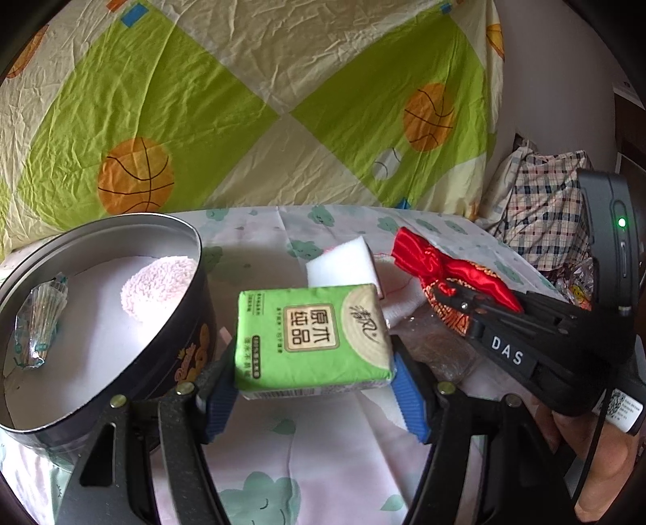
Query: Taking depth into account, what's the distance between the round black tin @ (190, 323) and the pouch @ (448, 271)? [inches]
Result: 7.0
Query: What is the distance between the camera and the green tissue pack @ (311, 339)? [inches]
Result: 3.9
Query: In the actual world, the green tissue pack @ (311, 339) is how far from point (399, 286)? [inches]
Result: 5.9
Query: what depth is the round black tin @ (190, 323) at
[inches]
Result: 5.2
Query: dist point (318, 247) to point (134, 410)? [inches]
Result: 11.4
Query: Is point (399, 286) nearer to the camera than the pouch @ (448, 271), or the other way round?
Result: pouch @ (448, 271)
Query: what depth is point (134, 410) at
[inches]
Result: 2.4
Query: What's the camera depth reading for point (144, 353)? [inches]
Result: 3.6
